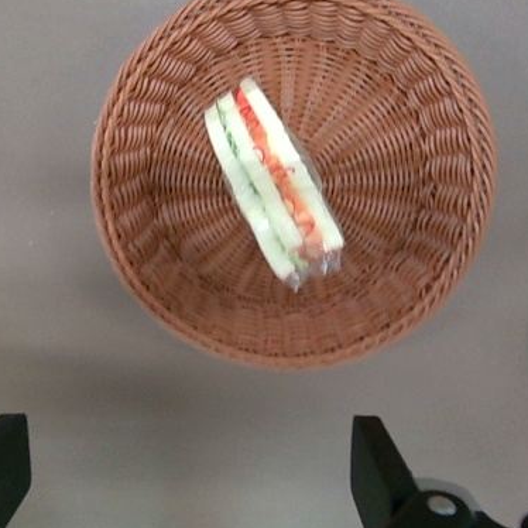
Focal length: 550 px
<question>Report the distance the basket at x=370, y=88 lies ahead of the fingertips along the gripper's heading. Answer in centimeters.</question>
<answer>27.2 centimeters</answer>
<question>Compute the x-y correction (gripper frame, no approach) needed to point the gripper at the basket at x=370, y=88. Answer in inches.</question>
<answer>4.5 inches to the right / 5.1 inches up</answer>
